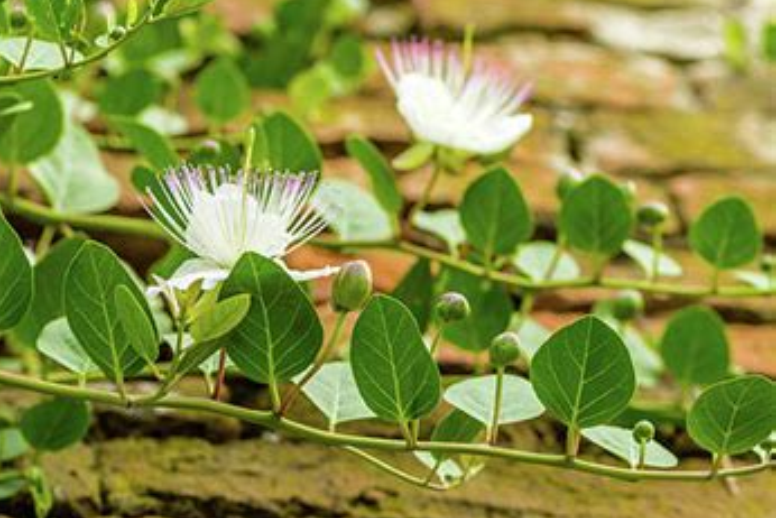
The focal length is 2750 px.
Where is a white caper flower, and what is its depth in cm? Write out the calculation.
Pixel: (456, 97)
Endpoints: (377, 54), (521, 135)
Size in the image = √((521 − 377)² + (135 − 54)²) = 165 px
Physical size ≈ 5.7 cm
Depth = focal length × physical size / size in the image = 2750 × 5.7 / 165 = 95.0 cm
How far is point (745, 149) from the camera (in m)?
1.208
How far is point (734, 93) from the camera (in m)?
1.249
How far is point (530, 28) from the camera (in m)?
1.266
